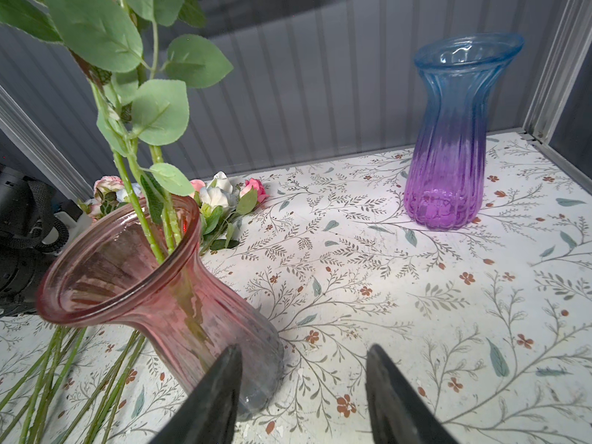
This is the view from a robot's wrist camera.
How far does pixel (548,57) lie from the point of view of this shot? 44.5 cm
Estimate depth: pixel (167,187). 16.2 cm
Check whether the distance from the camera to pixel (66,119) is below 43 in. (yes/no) yes
